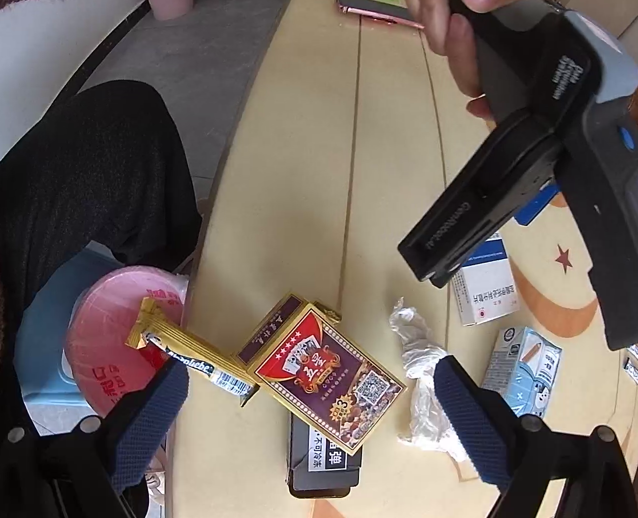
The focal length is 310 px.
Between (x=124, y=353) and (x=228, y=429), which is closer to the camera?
(x=228, y=429)

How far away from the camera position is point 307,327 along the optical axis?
188 mm

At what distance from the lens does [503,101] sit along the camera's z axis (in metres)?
0.095

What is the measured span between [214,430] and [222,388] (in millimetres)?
36

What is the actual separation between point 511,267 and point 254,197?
26.8 cm

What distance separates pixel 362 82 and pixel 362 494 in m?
0.429

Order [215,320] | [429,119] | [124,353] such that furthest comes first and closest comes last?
[124,353] > [429,119] > [215,320]

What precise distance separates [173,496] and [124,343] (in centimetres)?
43.5

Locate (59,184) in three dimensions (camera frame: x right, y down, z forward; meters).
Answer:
(-0.286, -0.088, 0.243)

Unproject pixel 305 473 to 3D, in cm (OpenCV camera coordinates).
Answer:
(-0.9, 15.0, 17.7)

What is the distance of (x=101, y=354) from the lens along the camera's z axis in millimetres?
424

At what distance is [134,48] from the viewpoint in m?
0.914

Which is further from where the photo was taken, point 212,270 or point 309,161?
point 309,161

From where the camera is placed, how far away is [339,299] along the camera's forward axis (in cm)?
24.6

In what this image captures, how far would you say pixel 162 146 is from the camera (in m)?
0.359

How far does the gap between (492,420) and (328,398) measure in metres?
0.124

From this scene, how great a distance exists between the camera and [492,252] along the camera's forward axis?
25.5 centimetres

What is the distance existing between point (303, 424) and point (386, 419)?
0.076 m

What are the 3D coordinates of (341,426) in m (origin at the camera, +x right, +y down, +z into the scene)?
(0.015, 0.105, 0.173)

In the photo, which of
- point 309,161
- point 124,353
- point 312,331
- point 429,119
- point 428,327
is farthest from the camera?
point 124,353

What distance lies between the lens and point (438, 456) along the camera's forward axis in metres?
0.218

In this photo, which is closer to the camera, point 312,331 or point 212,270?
point 312,331

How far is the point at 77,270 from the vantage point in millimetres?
446
